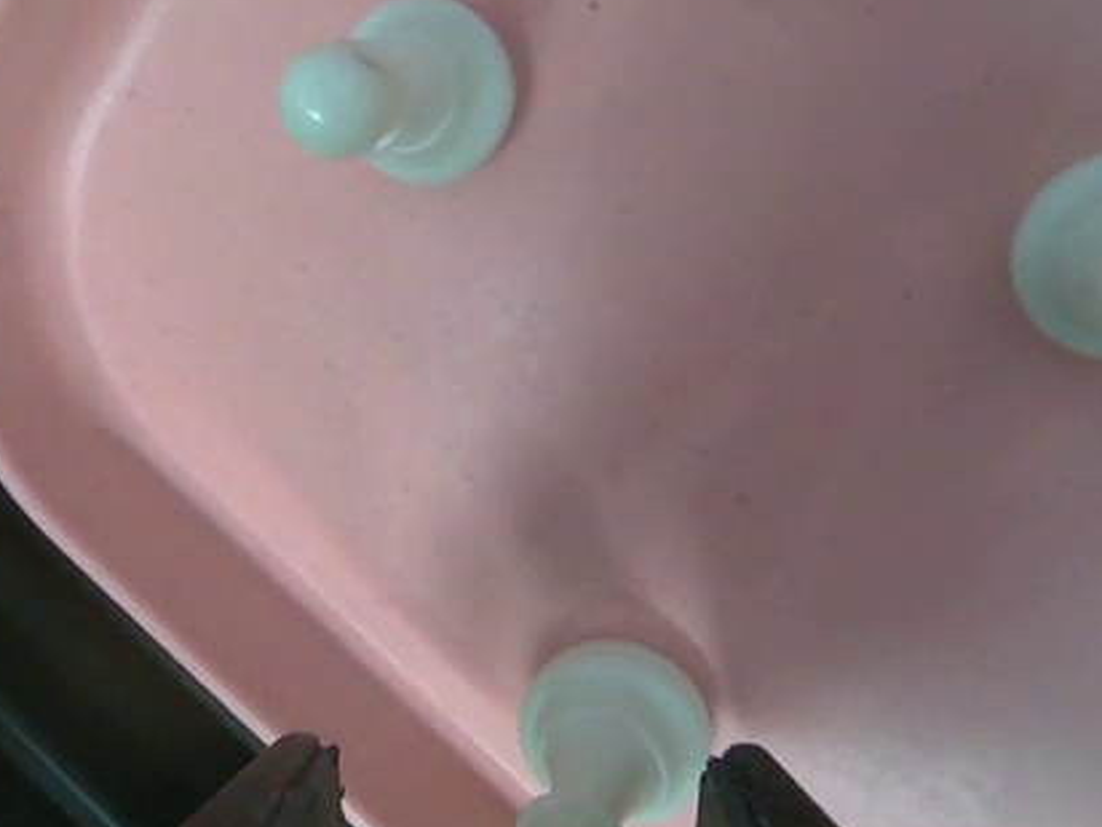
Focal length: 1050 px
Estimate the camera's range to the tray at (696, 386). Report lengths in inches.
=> 3.7 inches
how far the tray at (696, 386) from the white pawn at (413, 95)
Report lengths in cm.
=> 3.5 centimeters
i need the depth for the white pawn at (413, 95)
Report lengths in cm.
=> 8.4 centimeters
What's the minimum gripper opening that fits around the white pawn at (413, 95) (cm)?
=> 1.5 centimeters
